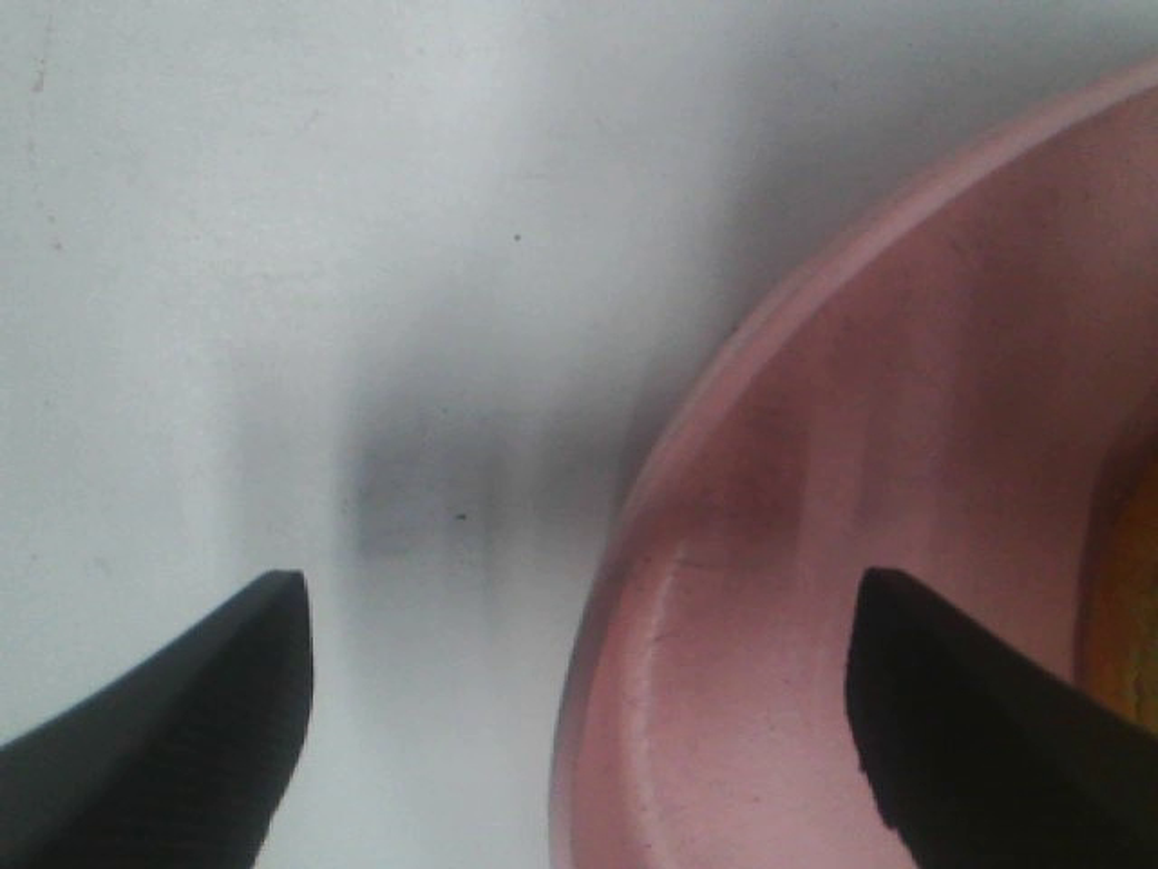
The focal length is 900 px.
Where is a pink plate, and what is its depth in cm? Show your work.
Pixel: (760, 596)
Edge pixels: (682, 413), (1101, 541)
Size in pixels = √((1101 - 682)² + (541 - 413)²) = 438 px
Physical size ≈ 6.7 cm
Depth = focal length · physical size / size in pixels = 900 · 6.7 / 438 = 13.8 cm
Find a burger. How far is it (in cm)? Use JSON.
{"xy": [1133, 596], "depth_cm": 13.5}
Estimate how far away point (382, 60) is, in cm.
12.7
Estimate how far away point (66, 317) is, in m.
0.132
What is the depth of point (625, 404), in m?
0.141
